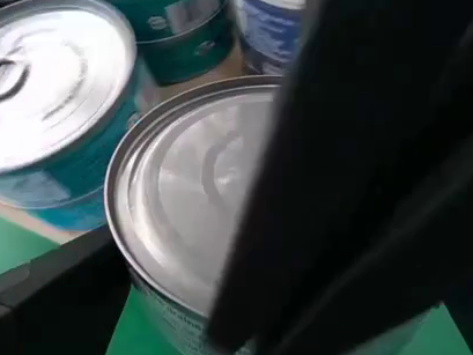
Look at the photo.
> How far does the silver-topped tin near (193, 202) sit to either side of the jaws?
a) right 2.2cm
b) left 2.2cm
b)
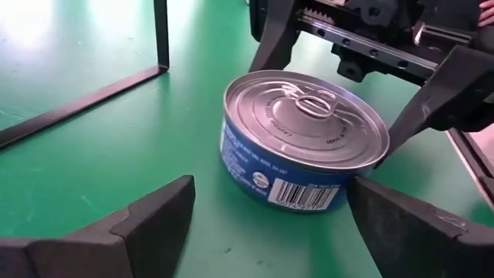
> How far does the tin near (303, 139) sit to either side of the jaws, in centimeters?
right 1.3cm
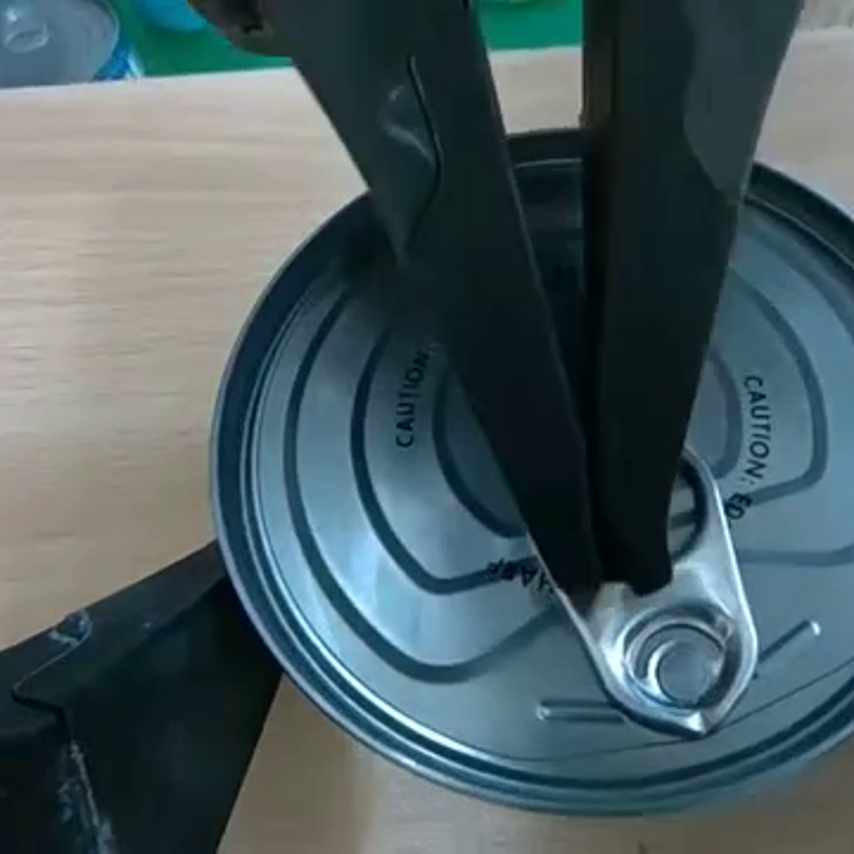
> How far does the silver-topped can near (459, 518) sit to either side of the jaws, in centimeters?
left 1.9cm
